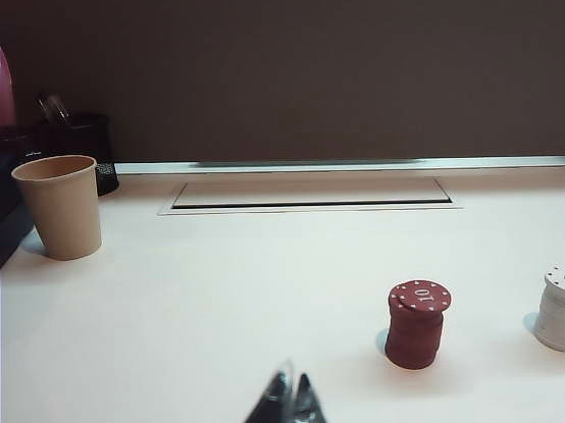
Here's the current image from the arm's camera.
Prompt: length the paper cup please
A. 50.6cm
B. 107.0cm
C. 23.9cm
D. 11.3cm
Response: D

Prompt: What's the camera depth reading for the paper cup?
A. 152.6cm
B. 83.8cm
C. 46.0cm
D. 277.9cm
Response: C

